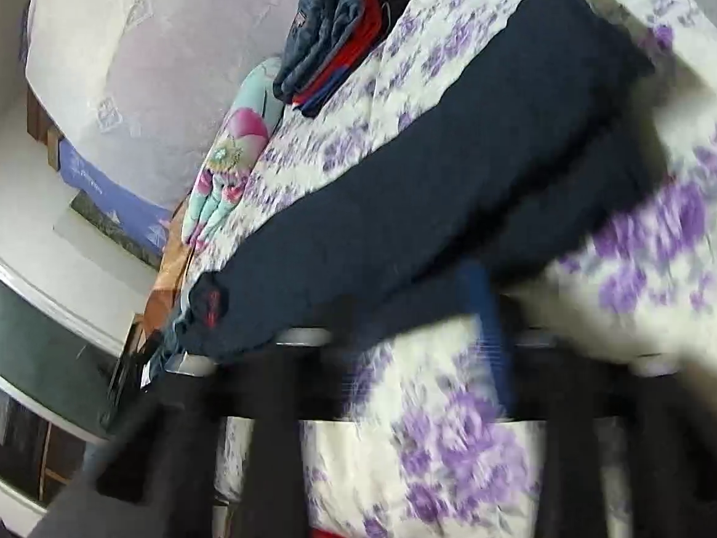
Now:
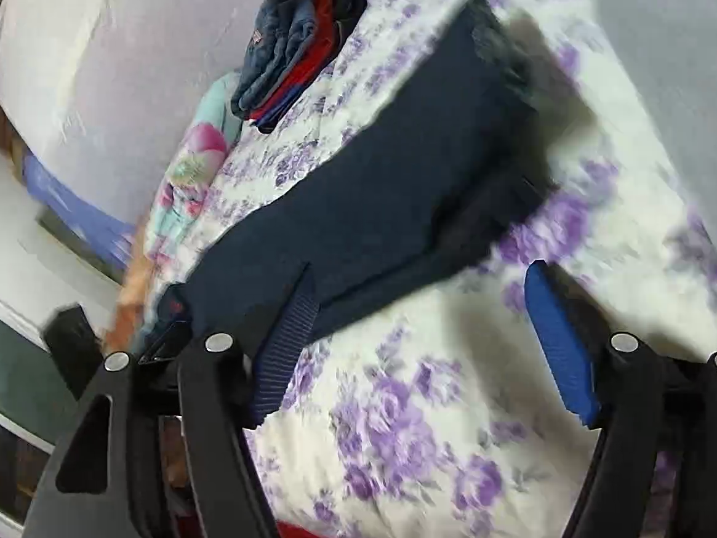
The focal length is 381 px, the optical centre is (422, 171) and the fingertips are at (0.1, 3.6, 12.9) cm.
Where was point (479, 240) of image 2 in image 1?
[573, 230]
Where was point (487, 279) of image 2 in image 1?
[579, 275]
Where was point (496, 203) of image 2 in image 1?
[597, 190]
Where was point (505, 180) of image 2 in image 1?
[604, 164]
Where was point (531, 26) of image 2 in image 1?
[611, 4]
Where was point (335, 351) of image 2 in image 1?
[399, 356]
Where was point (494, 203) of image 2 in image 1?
[595, 190]
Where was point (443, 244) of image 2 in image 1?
[529, 235]
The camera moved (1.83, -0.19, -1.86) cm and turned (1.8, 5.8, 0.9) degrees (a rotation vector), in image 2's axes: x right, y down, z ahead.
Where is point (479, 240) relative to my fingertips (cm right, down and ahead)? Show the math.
In image 1: (573, 230)
Lens distortion: too large to triangulate
Estimated depth ≈ 13.4 cm
Right of the camera = (x − centre x) × depth / focal length = (479 − 422) × 13.4 / 381 = 2.0 cm
Down from the camera = (y − centre y) × depth / focal length = (240 − 171) × 13.4 / 381 = 2.4 cm
Offset = (right, down, depth) − fingertips = (2.0, 2.4, 13.4) − (0.1, 3.6, 12.9) = (1.9, -1.2, 0.5) cm
Between the fingers? maybe
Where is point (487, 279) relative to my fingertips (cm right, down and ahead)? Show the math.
In image 1: (579, 275)
Lens distortion: too large to triangulate
Estimated depth ≈ 12.8 cm
Right of the camera ≈ 2.3 cm
Down from the camera ≈ 3.8 cm
Offset = (right, down, depth) − fingertips = (2.3, 3.8, 12.8) − (0.1, 3.6, 12.9) = (2.2, 0.2, -0.1) cm
Between the fingers? maybe
